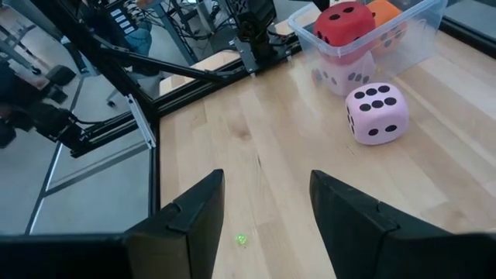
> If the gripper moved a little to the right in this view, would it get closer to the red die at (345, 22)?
Yes
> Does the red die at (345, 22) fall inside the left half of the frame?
No
